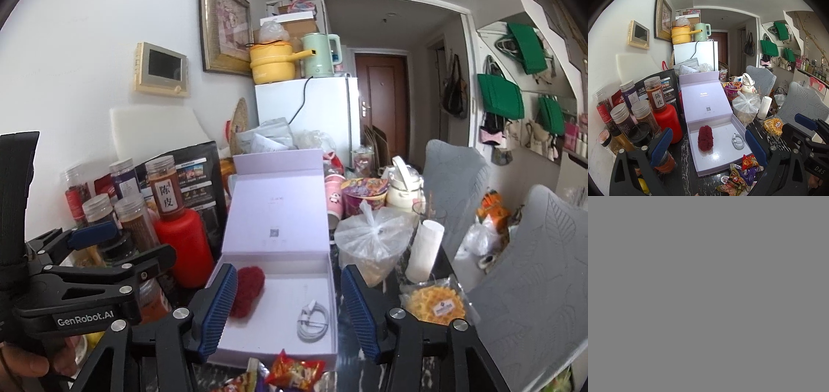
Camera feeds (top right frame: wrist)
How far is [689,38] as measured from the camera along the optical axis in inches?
33.55

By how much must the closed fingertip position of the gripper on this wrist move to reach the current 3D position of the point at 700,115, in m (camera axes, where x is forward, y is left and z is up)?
(0.278, 0.031, -0.026)

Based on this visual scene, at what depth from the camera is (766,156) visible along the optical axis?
0.189 feet

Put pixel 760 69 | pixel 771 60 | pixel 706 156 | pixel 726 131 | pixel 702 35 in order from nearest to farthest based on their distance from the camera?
pixel 706 156
pixel 726 131
pixel 760 69
pixel 702 35
pixel 771 60

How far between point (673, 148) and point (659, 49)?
0.803 metres

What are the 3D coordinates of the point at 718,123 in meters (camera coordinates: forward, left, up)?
(0.437, -0.050, -0.104)

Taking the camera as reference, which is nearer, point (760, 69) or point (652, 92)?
point (652, 92)

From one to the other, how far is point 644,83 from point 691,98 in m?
0.246

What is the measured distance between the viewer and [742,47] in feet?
8.183

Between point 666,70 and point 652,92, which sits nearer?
point 652,92

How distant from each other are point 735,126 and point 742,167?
8.56 inches

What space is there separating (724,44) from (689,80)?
3703 millimetres

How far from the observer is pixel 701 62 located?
3.246 feet

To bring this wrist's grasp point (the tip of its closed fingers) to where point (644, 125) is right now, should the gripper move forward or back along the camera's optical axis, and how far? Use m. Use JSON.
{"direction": "forward", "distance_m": 0.065}

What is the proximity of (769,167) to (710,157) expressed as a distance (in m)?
0.301

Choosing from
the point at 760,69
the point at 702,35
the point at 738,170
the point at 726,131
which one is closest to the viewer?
the point at 738,170

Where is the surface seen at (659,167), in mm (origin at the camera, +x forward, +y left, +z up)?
(197, 144, -195)

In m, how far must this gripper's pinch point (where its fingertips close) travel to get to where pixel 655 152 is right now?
0.082

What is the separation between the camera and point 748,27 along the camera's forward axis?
1608 mm

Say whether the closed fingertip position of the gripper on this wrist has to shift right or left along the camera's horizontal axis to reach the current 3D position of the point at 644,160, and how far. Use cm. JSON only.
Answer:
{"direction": "left", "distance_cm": 4.9}

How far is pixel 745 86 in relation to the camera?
22.57 inches

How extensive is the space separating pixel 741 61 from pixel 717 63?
225.0 centimetres

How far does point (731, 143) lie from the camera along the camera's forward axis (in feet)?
1.141

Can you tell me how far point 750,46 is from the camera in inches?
69.65

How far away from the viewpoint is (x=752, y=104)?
412 mm

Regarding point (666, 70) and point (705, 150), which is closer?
point (705, 150)

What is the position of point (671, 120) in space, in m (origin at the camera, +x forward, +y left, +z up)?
(0.303, 0.130, -0.065)
